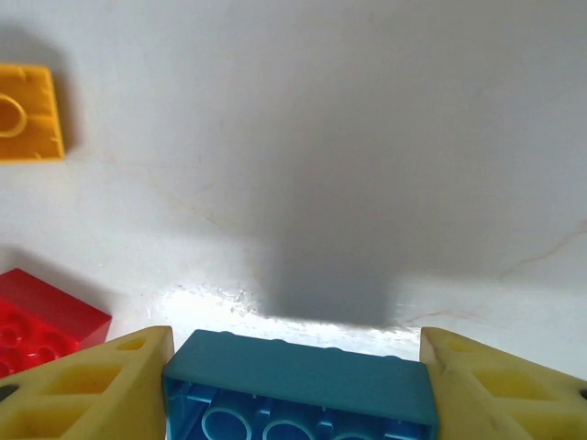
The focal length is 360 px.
The distance from the camera to the spot at pixel x=543, y=70 comes out to 102 mm.
Measured in 3D, the distance from the spot at pixel x=352, y=319 to the blue brick near x=298, y=390 is 58 mm.
The image puts the spot at pixel x=272, y=198 at a depth of 125 mm.
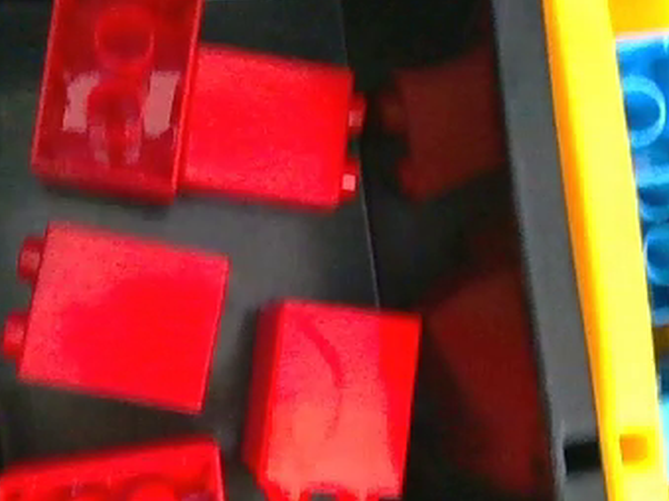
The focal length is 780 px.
The distance from the camera to the spot at pixel x=115, y=154 comes out to 171 mm.
Measured in 3D, the distance from the spot at pixel x=482, y=251 to the spot at pixel x=158, y=324 is 66 mm.
The image puts the spot at pixel x=101, y=478 at a depth of 161 mm.
